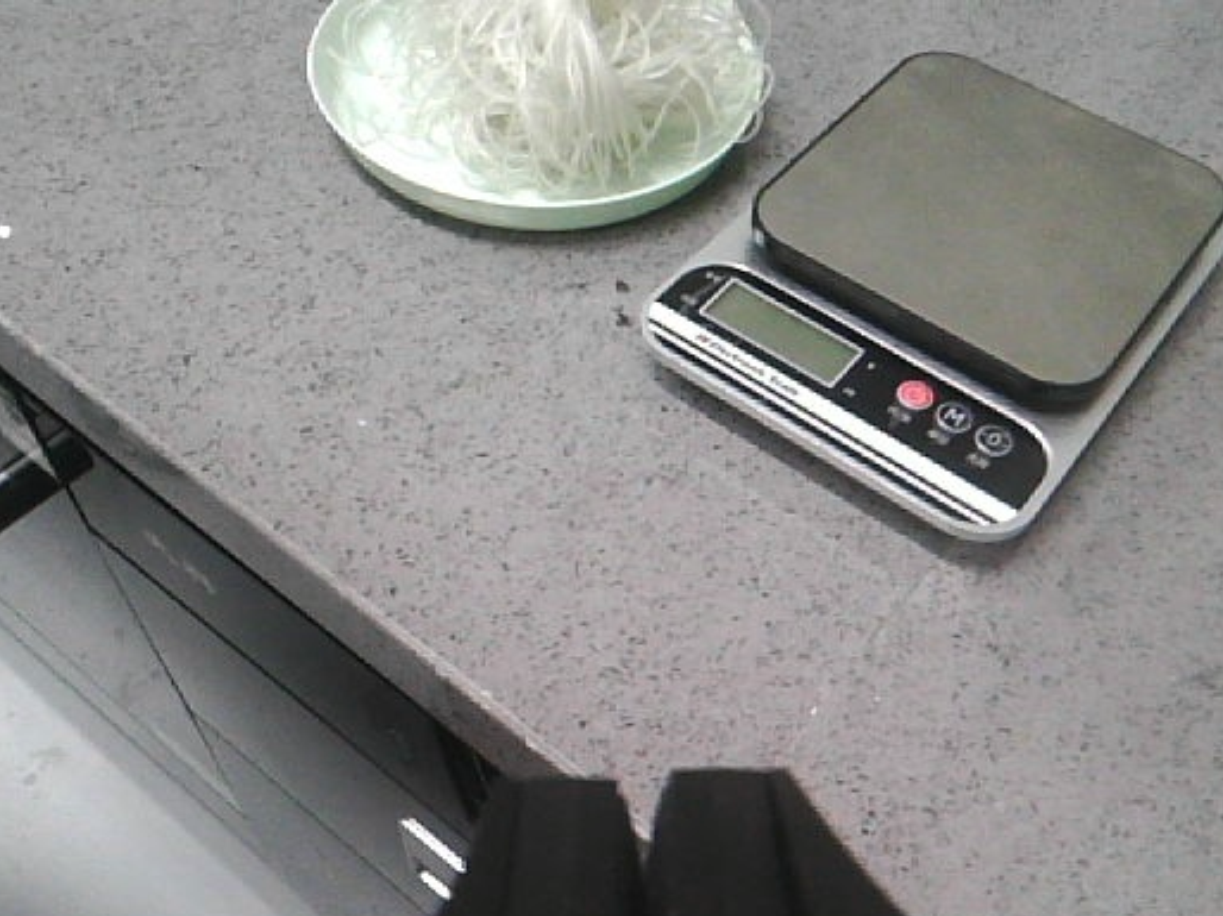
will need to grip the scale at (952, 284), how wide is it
5.5 inches
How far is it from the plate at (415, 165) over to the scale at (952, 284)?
8.2 inches
